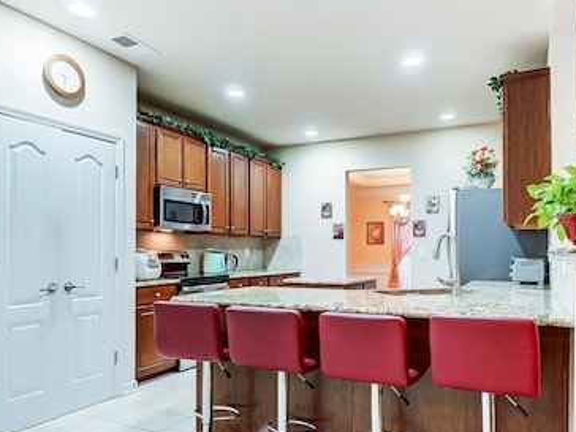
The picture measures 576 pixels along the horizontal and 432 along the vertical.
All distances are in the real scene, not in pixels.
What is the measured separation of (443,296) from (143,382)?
291cm

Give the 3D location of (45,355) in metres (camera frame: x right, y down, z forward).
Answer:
(-1.67, 0.98, 3.22)

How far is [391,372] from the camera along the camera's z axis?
6.00ft

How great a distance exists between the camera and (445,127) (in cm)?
557

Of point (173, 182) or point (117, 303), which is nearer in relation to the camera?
point (117, 303)

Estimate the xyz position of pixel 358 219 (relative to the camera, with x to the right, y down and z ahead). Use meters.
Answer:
(1.61, 0.09, 9.85)

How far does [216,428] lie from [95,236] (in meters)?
1.76

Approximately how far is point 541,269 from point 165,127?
376 centimetres

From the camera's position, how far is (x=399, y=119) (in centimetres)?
532

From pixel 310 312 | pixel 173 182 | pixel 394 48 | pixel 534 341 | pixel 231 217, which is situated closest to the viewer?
pixel 534 341

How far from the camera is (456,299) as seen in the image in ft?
7.48

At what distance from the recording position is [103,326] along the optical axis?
362 centimetres

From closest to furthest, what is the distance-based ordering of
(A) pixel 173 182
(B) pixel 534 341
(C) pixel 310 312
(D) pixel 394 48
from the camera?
(B) pixel 534 341 → (C) pixel 310 312 → (D) pixel 394 48 → (A) pixel 173 182

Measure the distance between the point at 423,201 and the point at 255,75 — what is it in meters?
2.73

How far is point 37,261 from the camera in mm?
3229

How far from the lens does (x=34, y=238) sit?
3.23 metres

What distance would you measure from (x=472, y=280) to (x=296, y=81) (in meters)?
2.45

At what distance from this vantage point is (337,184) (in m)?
6.29

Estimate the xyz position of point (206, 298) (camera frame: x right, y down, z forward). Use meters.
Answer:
(-0.47, 0.49, 2.66)

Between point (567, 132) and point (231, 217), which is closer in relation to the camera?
point (567, 132)

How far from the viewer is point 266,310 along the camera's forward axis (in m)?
2.12

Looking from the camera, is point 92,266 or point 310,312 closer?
point 310,312

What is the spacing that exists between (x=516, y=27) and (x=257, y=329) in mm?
2754
